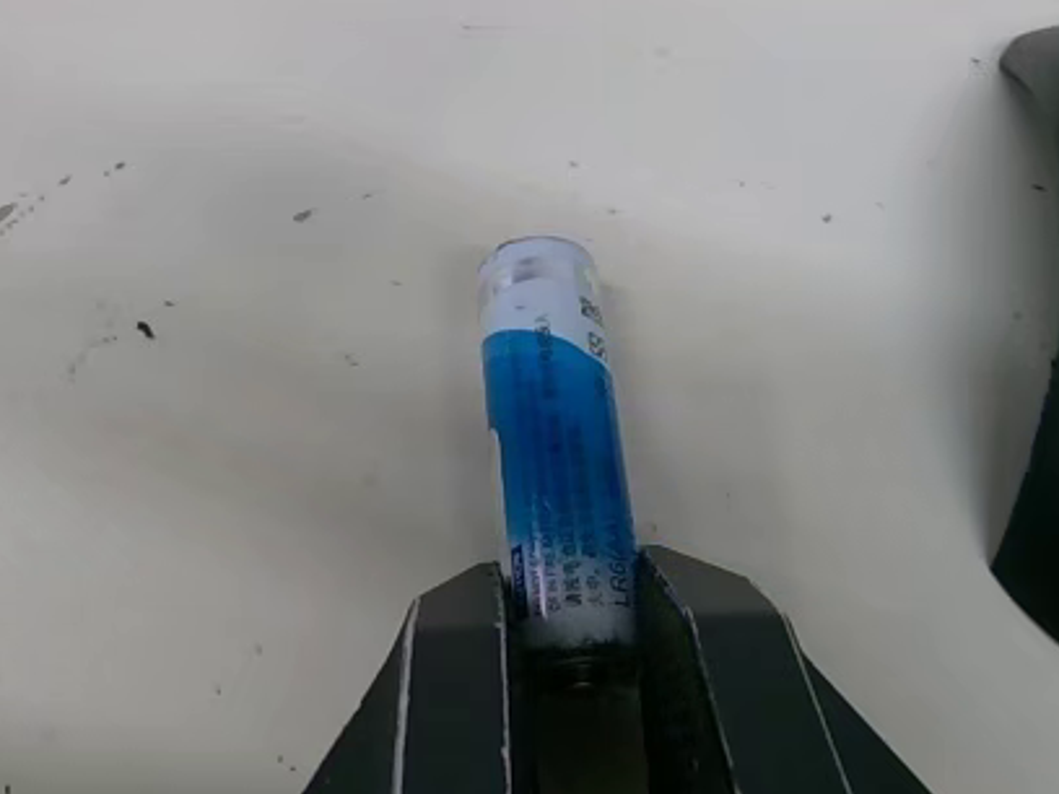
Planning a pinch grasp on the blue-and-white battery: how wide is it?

0.5 inches

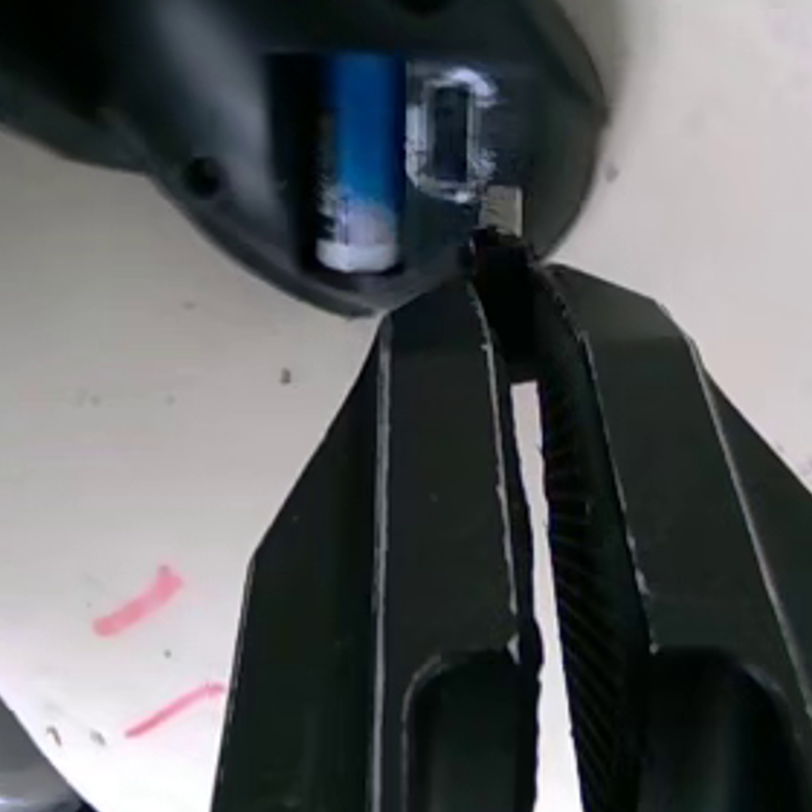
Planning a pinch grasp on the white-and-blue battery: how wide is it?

0.4 inches

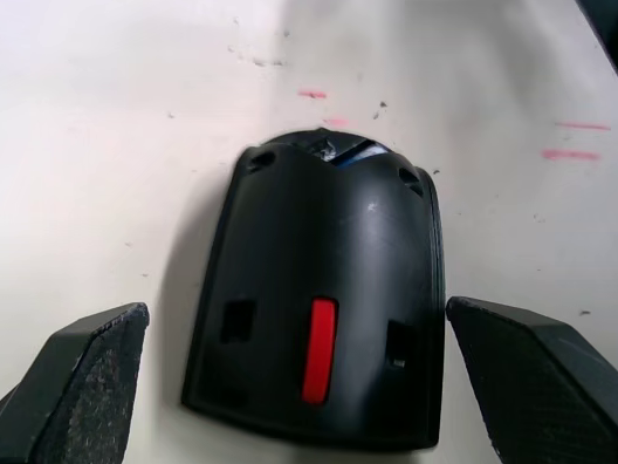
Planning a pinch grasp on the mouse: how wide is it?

2.4 inches

